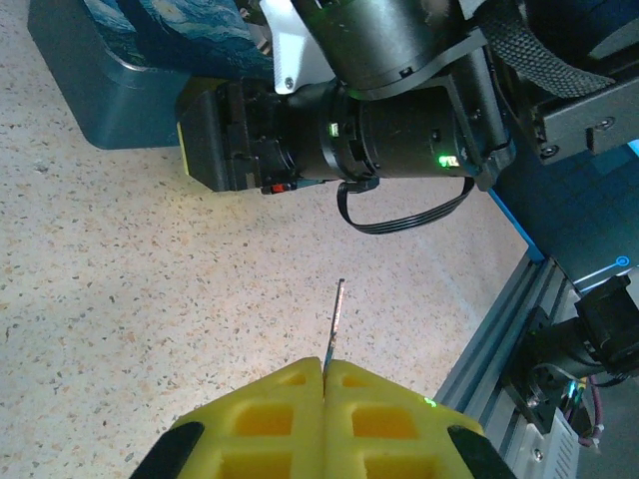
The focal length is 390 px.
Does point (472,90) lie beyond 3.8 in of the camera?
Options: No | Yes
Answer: Yes
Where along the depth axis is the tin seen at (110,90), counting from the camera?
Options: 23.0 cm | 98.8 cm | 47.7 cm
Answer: 23.0 cm
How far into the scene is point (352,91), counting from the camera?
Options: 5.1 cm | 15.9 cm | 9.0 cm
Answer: 15.9 cm
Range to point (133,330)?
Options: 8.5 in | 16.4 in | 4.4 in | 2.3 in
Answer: 8.5 in
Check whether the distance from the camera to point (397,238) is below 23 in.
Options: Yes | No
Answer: Yes
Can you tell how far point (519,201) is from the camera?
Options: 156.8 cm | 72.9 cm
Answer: 72.9 cm
